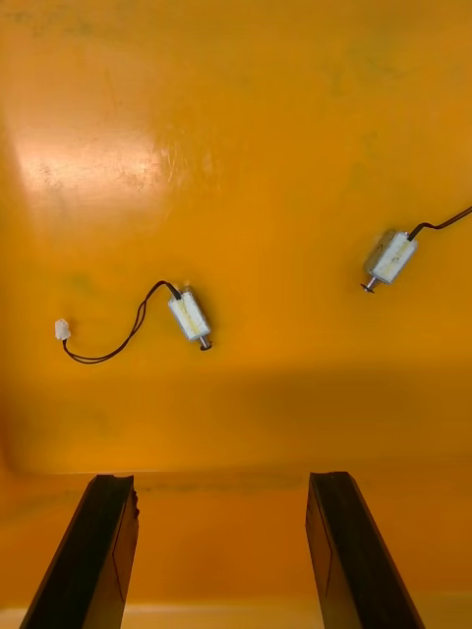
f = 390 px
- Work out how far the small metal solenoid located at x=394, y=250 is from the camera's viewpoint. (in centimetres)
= 15.8
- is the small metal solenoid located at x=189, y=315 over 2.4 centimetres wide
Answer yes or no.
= No
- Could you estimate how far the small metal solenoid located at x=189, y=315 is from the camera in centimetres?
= 16.7
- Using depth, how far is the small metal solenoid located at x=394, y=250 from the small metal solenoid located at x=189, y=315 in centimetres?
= 9.0
